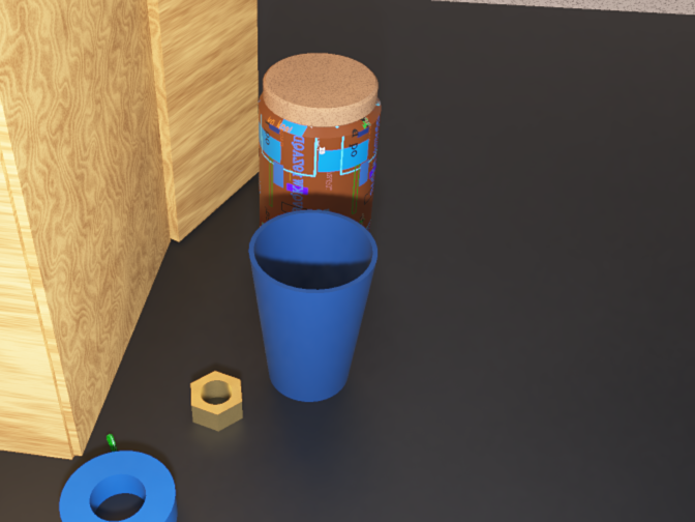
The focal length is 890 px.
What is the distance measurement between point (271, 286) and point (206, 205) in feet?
0.73

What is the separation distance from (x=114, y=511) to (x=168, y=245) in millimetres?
243

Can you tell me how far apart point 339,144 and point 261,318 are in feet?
0.44

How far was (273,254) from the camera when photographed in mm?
576

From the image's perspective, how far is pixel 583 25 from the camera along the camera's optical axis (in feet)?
3.43

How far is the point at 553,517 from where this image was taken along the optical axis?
0.54m

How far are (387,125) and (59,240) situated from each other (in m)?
0.45

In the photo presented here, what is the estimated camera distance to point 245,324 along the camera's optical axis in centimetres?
64.7

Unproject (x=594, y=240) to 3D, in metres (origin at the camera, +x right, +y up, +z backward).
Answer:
(0.203, 0.017, -0.743)

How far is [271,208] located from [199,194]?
0.264 ft

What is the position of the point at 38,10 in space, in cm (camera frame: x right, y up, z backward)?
(-14.5, 11.7, -41.5)

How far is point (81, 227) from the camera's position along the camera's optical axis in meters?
0.51

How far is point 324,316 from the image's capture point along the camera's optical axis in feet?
1.74

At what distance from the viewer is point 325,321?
53.5 centimetres

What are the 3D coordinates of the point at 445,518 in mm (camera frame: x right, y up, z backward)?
(58, -153, -534)

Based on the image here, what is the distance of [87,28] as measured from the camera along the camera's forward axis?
480 mm

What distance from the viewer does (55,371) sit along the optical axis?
502 mm
